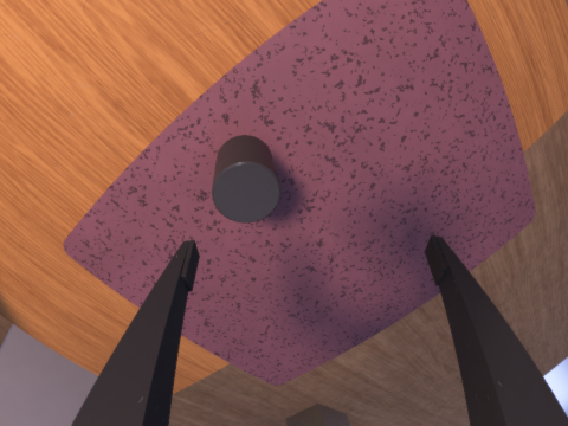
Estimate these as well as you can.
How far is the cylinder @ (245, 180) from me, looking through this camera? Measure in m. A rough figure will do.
The depth is 0.21 m.
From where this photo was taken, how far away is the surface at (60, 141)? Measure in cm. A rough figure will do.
It's about 23 cm away.
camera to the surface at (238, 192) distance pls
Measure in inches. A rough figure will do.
Estimated at 8 in.
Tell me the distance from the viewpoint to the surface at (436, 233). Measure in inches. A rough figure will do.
Close to 13 in.
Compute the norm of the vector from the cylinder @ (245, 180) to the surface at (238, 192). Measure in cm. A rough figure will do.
Just about 1 cm.
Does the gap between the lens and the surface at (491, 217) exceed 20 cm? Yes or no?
Yes
